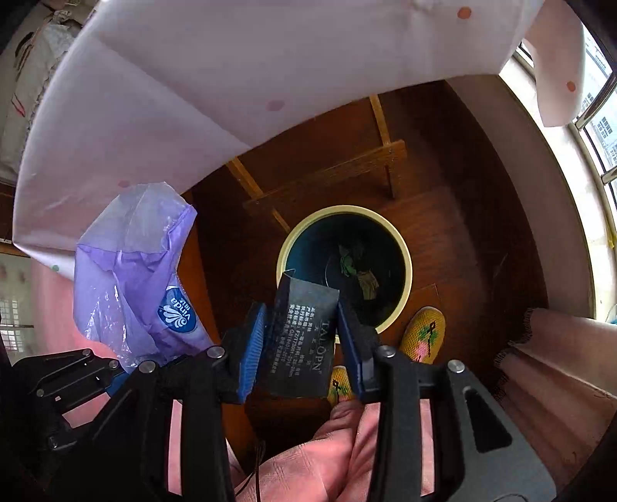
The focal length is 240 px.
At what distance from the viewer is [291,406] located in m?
0.662

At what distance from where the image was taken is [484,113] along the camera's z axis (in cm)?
44.0

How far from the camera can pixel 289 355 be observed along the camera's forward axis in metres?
0.102

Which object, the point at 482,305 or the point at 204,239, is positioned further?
the point at 204,239

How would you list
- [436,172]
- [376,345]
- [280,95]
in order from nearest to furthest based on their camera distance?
[376,345]
[280,95]
[436,172]

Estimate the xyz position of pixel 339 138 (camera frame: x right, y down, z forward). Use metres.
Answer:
(0.127, -0.347, 0.734)

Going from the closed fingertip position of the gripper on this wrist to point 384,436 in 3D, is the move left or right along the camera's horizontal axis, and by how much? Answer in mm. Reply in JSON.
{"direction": "right", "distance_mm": 20}

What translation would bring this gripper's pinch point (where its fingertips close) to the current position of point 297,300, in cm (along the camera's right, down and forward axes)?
(-0.3, -0.8, -1.4)

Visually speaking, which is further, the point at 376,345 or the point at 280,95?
the point at 280,95

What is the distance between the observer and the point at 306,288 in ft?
0.393

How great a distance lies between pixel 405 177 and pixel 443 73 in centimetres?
56.5

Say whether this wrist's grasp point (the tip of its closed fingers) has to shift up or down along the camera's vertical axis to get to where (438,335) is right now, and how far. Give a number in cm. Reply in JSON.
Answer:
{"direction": "down", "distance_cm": 21.1}

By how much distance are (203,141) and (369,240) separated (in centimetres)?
50.0

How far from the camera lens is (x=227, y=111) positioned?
5.10 inches

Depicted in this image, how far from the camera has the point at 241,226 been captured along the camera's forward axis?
0.807 m

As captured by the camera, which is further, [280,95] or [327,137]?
[327,137]

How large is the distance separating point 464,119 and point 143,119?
85.4cm

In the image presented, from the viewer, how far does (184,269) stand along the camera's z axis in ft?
1.992

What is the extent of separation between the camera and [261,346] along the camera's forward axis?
9.7 cm

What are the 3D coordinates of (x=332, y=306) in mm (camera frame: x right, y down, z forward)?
(16, 33, 118)

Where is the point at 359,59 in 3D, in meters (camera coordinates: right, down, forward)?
(0.035, -0.111, 0.110)

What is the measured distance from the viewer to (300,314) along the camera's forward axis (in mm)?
112

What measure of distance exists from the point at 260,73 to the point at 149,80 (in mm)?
64

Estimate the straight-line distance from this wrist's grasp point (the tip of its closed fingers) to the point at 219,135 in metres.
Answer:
0.128

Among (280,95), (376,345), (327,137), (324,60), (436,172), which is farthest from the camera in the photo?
(327,137)

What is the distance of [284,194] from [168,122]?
42.4 centimetres

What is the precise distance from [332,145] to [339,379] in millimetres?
719
